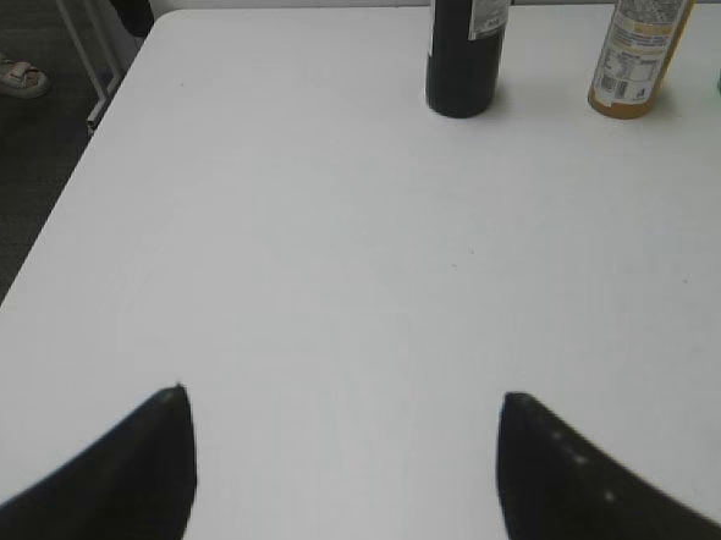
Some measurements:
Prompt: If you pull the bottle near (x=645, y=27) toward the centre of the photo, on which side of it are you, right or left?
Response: left

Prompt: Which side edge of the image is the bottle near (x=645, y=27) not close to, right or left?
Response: left

